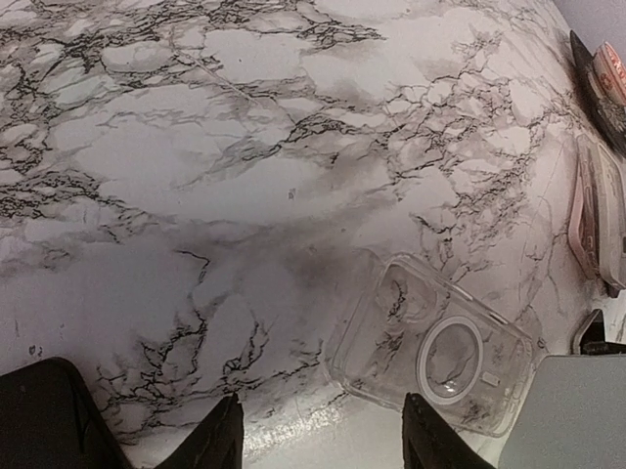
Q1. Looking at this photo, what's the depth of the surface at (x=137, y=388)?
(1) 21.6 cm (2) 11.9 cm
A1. (2) 11.9 cm

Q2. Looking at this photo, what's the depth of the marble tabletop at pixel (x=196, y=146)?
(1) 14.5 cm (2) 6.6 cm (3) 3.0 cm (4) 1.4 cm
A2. (1) 14.5 cm

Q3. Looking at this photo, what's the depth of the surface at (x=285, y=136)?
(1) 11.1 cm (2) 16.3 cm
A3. (2) 16.3 cm

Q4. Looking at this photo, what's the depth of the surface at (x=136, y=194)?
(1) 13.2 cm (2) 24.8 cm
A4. (1) 13.2 cm

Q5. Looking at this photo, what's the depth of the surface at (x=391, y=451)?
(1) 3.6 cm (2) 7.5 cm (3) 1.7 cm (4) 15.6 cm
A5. (4) 15.6 cm

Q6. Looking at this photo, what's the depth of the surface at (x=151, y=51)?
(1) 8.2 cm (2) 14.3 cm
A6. (2) 14.3 cm

